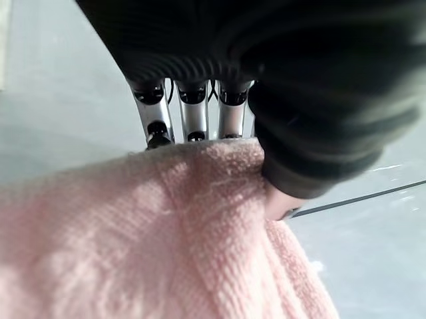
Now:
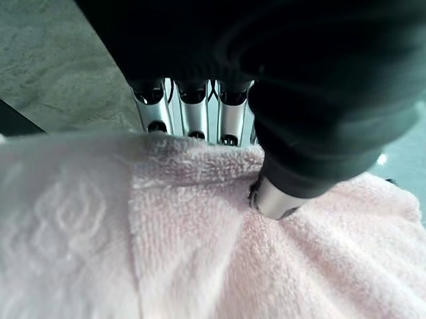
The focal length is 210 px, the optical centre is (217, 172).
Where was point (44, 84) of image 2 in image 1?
out of view
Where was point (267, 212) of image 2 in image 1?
moved
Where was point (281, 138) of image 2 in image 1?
on the gripper
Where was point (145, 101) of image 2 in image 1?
on the gripper
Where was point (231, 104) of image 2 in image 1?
on the gripper
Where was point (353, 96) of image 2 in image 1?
on the gripper
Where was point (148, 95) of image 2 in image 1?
on the gripper
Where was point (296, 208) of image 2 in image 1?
on the gripper
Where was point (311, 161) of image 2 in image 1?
on the gripper
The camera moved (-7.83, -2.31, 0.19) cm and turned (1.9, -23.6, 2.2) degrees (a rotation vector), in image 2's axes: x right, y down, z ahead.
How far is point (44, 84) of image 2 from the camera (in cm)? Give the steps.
Match in image 1: out of view, so can't triangulate
Depth ≈ 16.7 cm
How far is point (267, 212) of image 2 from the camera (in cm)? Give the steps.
Match in image 1: it moved, so can't triangulate
Depth ≈ 10.2 cm
